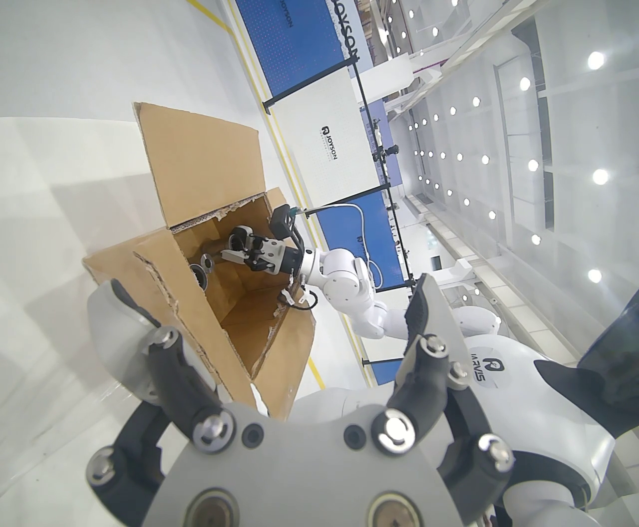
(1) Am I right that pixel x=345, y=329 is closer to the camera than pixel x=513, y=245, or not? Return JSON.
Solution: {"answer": true}
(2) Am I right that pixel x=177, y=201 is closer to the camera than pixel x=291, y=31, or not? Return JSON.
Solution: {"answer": true}
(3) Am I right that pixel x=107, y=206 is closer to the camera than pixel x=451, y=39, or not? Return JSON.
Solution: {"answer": true}
